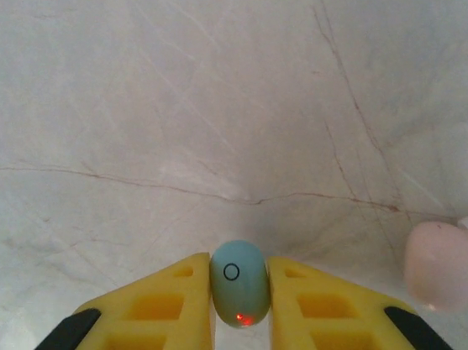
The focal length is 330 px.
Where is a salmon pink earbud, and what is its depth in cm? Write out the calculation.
Location: (441, 264)
Opposite edges: (456, 225), (456, 310)
Apparent size = 310 − 225 = 85 px
Actual size ≈ 2.0 cm
Depth = focal length × actual size / apparent size = 330 × 2.0 / 85 = 7.8 cm
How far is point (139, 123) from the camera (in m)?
0.104
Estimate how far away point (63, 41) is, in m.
0.103
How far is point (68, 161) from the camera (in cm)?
12.0
